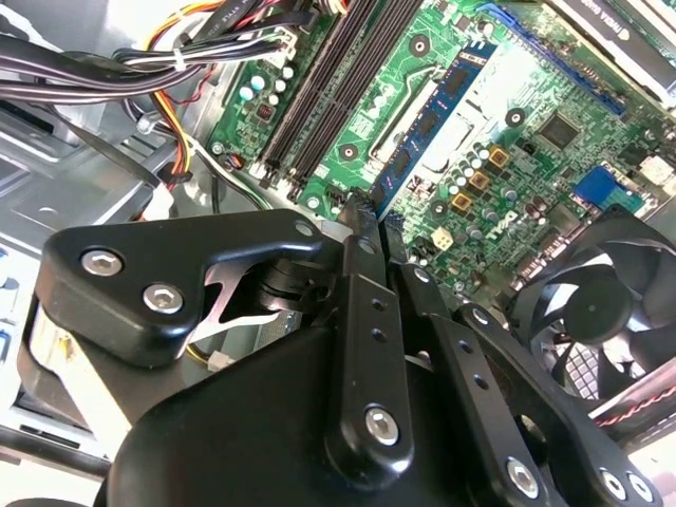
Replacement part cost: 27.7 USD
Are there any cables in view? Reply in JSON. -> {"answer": "yes"}
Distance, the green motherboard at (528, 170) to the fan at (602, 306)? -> 10.5 cm.
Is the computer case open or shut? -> The computer case is open, with its insides exposed.
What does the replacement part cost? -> 27.7 USD
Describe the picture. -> A black robotic gripper holds a blue memory stick over a green circuit board inside a computer case, with bundled cables on the left and a black fan on the right.
